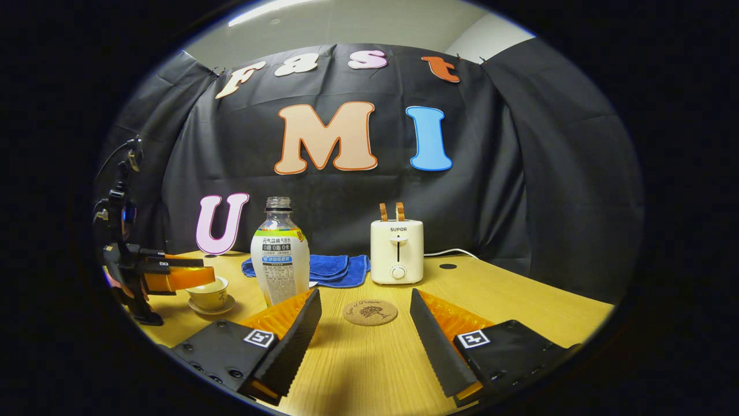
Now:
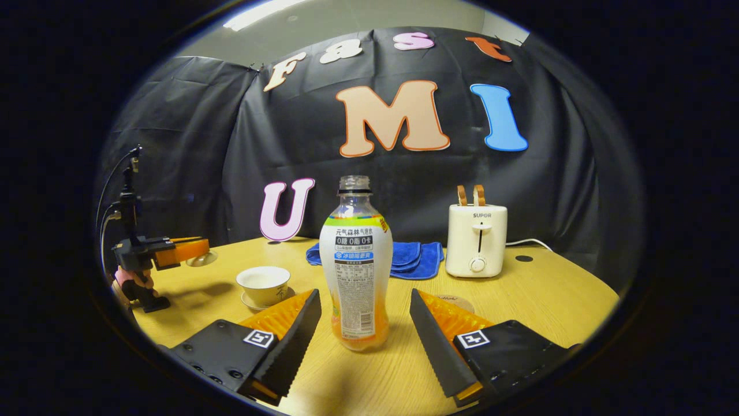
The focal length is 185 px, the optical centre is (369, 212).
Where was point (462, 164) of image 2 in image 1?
[387, 183]
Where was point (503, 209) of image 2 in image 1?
[419, 223]
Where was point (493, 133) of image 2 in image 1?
[420, 154]
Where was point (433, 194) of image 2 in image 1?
[361, 210]
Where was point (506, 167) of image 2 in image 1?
[429, 185]
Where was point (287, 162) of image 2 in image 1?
[224, 175]
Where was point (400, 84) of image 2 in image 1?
[341, 104]
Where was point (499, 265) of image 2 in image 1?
[420, 272]
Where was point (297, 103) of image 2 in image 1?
[242, 115]
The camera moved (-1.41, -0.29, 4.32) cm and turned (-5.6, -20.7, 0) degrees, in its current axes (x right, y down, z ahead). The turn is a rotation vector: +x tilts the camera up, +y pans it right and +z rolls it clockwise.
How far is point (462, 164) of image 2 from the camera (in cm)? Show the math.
Same point in image 1: (387, 183)
Lens distortion: too large to triangulate
Depth: about 52.2 cm
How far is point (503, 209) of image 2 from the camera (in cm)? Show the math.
Same point in image 1: (419, 223)
Lens distortion: too large to triangulate
Depth: about 30.0 cm
